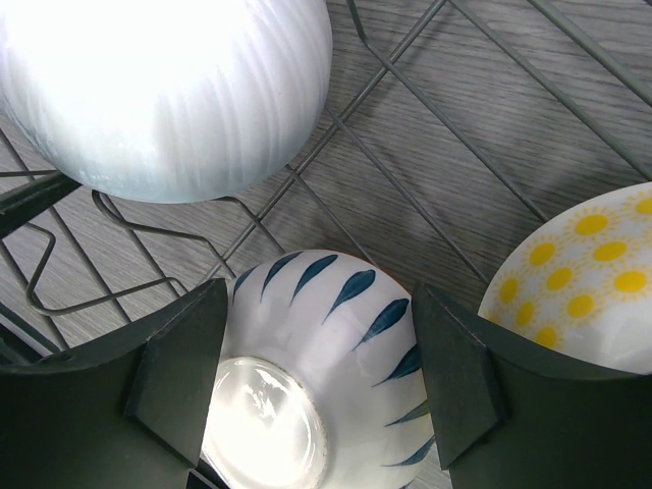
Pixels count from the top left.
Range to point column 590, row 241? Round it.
4 inches
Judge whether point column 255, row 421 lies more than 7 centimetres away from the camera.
Yes
